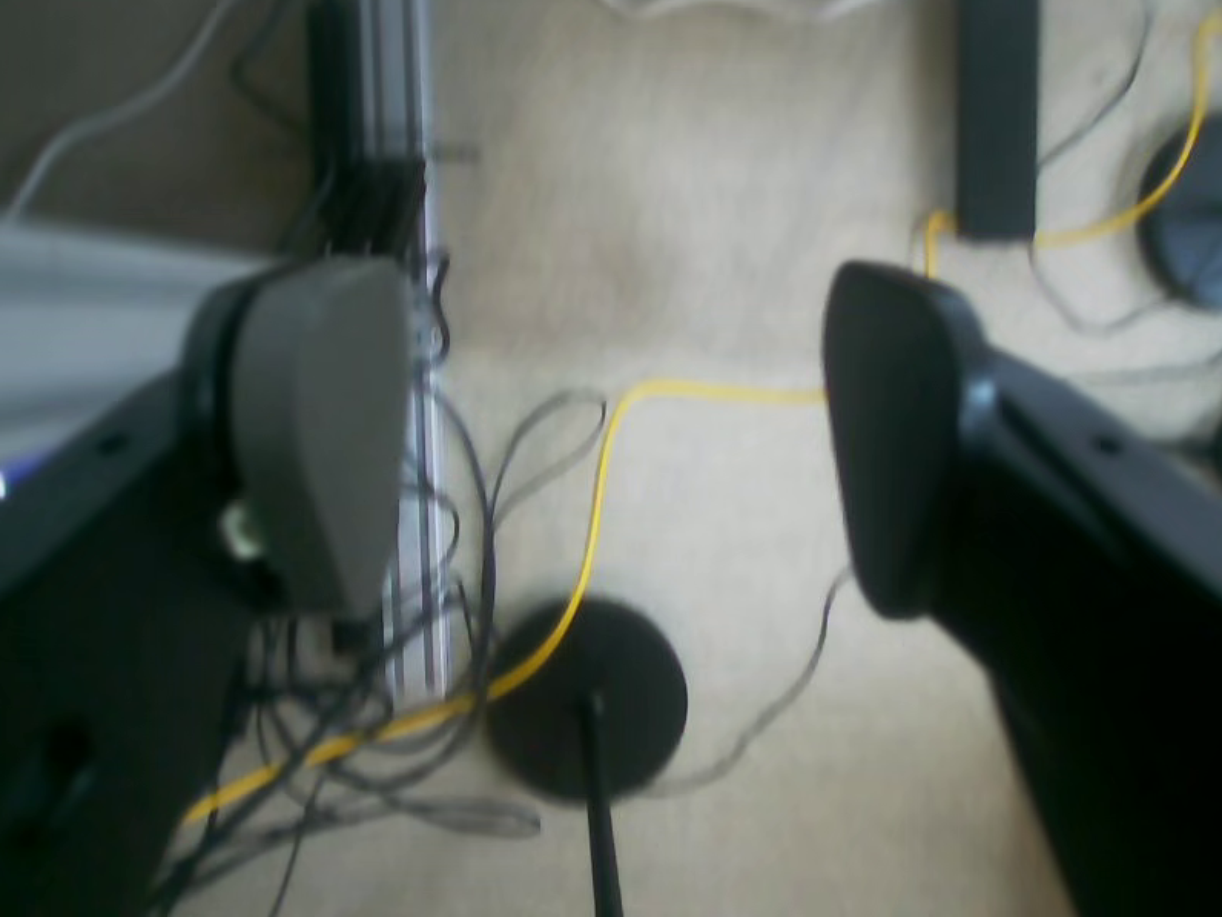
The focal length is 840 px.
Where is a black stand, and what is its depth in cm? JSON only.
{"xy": [585, 730], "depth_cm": 85.5}
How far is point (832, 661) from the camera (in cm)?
93.6
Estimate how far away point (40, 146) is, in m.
0.83
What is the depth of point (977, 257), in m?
0.92
